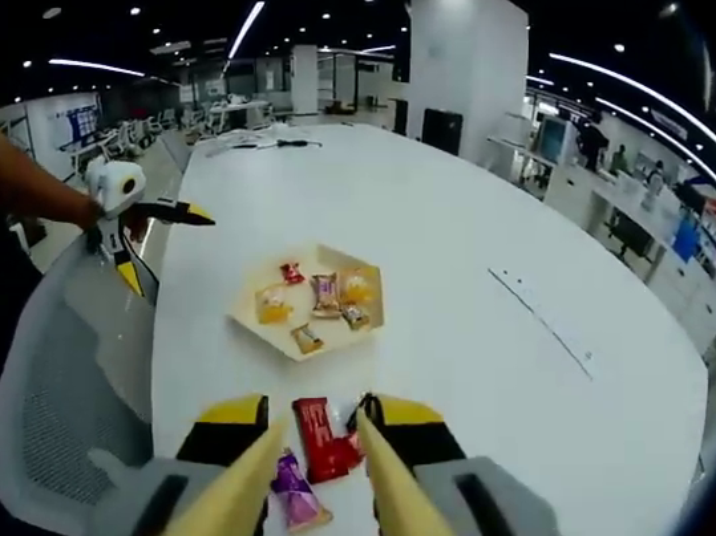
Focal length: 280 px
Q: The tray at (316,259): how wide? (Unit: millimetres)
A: 204 millimetres
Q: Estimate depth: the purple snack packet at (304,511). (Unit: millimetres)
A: 176 millimetres
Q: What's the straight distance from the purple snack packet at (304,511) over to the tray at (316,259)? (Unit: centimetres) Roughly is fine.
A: 37 centimetres
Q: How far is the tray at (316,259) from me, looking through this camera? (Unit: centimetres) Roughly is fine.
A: 47 centimetres
